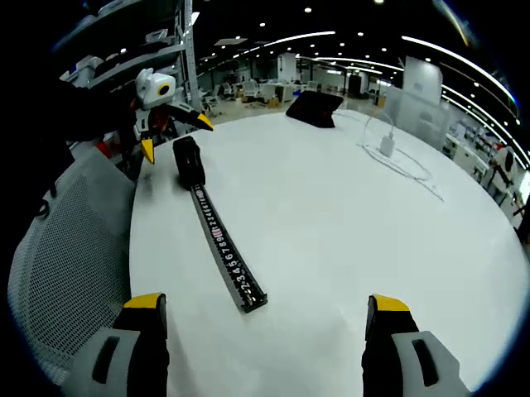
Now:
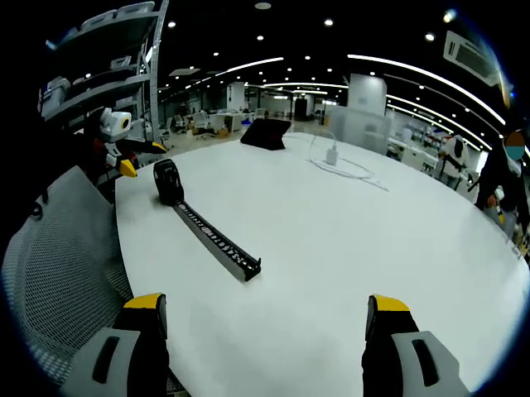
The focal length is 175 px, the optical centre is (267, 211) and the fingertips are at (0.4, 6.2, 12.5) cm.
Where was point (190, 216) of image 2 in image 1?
[204, 208]
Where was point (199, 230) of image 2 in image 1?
[209, 228]
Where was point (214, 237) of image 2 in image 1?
[222, 241]
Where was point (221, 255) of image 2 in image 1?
[222, 261]
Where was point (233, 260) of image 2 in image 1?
[232, 268]
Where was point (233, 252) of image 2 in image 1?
[233, 259]
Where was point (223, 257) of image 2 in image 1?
[223, 263]
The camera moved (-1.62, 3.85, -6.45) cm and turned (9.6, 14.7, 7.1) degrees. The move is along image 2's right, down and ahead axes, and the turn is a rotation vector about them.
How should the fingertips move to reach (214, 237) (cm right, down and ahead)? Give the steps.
Match in image 1: (222, 241)
Lens distortion: small
Without the rotation = (222, 241) rotated by (-9.6, -14.7, -7.1) degrees = (173, 287)
Shift in y = 287 − 237 = 50 px
Pixels from centre = 287 − 211 = 76 px
Depth = (focal length × move down − pixels from centre × move ahead) ÷ shift = (175 × 3.85 − 76 × (-6.45)) ÷ 50 = (673.75 − (-490.2)) ÷ 50 = 1163.95 ÷ 50 = 23.3 cm
Right of the camera ≈ -7.3 cm
Down from the camera ≈ 3.7 cm
Offset = (right, down, depth) − fingertips = (-7.3, 3.7, 23.3) − (0.4, 6.2, 12.5) = (-7.7, -2.5, 10.8) cm
Between the fingers? no
